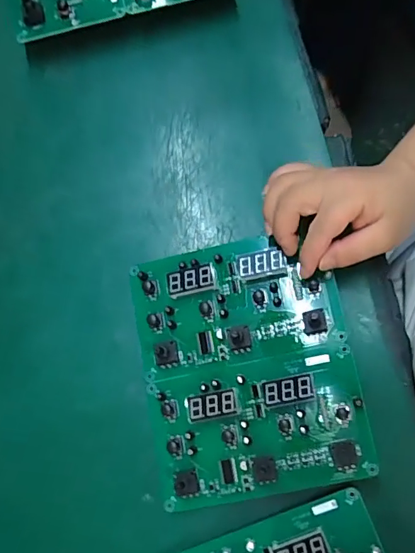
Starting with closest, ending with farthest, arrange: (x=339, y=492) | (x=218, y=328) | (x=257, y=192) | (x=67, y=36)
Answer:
(x=339, y=492) → (x=218, y=328) → (x=257, y=192) → (x=67, y=36)

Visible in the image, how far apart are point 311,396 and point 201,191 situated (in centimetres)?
20.6

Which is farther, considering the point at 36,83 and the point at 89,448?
the point at 36,83

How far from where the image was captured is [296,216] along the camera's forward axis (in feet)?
1.094

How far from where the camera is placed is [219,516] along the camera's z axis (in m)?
0.330

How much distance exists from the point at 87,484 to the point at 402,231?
319 millimetres

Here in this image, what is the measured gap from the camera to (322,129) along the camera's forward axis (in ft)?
1.376

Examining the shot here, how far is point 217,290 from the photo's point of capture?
37.1 centimetres

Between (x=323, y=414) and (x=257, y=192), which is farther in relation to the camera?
(x=257, y=192)

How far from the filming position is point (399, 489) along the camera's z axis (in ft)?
1.077

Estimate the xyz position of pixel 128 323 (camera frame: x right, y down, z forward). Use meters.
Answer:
(-0.064, 0.042, 0.389)

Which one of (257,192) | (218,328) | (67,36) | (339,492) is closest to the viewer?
(339,492)

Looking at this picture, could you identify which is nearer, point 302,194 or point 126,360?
point 302,194

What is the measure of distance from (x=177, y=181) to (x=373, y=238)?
18.3 cm

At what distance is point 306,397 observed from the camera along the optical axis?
0.323m

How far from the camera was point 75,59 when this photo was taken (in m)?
0.451

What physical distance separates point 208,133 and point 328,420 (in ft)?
0.902

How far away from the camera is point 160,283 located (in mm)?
387

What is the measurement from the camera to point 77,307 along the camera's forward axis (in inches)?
15.73

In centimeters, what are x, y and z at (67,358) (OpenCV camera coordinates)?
(-11.6, 7.2, 39.2)

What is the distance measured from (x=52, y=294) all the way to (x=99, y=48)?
23.0cm

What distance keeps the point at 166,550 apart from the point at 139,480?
0.056m

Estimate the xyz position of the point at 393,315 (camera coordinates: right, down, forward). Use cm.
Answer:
(15.9, 3.4, 36.7)
